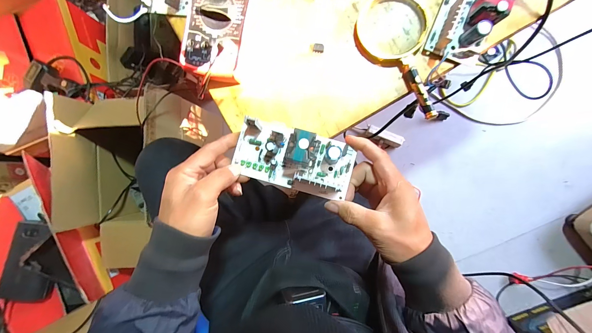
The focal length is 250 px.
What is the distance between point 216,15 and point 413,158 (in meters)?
0.757

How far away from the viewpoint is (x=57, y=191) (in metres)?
0.555

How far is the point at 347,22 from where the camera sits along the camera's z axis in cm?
33.7

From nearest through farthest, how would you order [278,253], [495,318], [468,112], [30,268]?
[495,318], [278,253], [30,268], [468,112]

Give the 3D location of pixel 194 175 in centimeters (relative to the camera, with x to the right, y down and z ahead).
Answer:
(-11.6, 1.0, 28.6)

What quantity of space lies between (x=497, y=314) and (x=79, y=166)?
823mm

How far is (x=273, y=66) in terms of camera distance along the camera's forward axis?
33.8cm

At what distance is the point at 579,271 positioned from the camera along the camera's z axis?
0.782 meters

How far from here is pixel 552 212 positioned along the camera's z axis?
0.785m

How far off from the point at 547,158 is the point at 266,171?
0.969m

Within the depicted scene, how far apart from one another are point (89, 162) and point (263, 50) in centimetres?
57.8

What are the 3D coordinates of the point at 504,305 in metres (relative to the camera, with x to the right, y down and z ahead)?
(0.659, 0.441, 0.791)

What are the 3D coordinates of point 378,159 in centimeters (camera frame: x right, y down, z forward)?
(9.6, -0.8, 29.0)

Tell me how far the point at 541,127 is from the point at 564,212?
0.908 ft

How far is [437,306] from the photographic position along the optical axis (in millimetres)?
272

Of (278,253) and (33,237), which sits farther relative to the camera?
(33,237)

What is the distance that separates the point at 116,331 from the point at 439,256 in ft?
1.068

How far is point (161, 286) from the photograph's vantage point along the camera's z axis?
264 millimetres

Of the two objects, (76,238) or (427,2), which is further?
(76,238)

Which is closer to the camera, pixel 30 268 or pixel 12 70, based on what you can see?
pixel 30 268

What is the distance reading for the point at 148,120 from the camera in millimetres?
534

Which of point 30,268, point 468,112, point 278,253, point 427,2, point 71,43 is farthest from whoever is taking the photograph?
point 468,112

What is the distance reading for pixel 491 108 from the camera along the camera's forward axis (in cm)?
93.1
